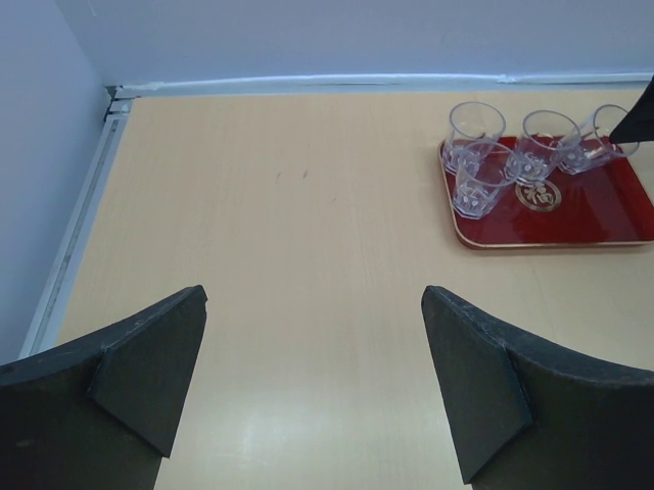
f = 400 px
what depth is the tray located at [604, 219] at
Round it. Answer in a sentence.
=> The estimated depth of the tray located at [604, 219] from the camera is 18 in.
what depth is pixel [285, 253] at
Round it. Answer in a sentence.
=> The estimated depth of pixel [285, 253] from the camera is 18 in.
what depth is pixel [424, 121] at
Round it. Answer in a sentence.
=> The estimated depth of pixel [424, 121] from the camera is 22 in.
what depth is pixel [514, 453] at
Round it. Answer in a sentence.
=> The estimated depth of pixel [514, 453] from the camera is 3 in.
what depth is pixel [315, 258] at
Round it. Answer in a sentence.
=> The estimated depth of pixel [315, 258] from the camera is 17 in.
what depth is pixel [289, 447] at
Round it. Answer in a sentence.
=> The estimated depth of pixel [289, 447] from the camera is 14 in.
